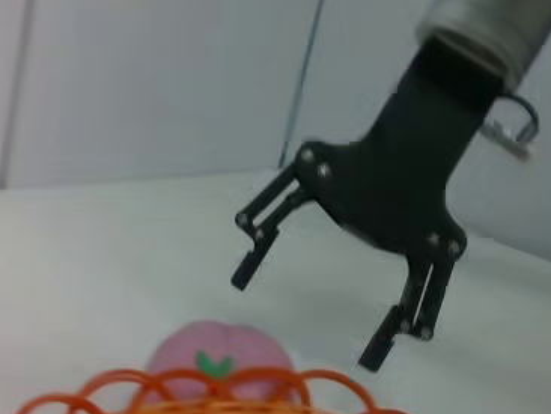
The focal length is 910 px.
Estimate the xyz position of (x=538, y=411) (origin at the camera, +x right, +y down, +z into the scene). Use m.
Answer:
(0.144, 0.113, 0.503)

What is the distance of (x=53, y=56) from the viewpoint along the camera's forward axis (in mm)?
672

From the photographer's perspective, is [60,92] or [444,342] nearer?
[444,342]

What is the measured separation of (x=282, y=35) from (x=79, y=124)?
27.4 centimetres

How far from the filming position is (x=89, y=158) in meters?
0.740

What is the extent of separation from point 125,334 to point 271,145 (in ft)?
1.693

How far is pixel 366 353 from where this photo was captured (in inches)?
19.65

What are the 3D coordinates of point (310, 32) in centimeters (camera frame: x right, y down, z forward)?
(3.7, -18.2, 95.7)

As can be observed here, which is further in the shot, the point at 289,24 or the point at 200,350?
the point at 289,24

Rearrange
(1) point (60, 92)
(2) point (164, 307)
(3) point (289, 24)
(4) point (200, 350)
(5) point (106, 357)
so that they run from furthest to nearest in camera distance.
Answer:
(3) point (289, 24), (1) point (60, 92), (2) point (164, 307), (5) point (106, 357), (4) point (200, 350)

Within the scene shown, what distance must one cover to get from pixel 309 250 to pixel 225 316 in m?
0.192

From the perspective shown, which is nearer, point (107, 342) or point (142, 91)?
point (107, 342)

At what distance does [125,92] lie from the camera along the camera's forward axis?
2.455 ft

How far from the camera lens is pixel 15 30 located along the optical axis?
63.6 centimetres

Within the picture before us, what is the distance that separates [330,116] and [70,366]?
1.962ft

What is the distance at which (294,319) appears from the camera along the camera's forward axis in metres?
0.551

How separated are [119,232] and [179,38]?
0.222m

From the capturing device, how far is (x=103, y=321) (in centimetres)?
48.0

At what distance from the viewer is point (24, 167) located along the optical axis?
0.685 metres

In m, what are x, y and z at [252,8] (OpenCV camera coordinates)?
(-0.022, -0.185, 0.857)

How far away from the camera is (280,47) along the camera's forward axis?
0.920 metres

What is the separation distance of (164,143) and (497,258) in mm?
320

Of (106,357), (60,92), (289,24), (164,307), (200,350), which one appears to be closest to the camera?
(200,350)
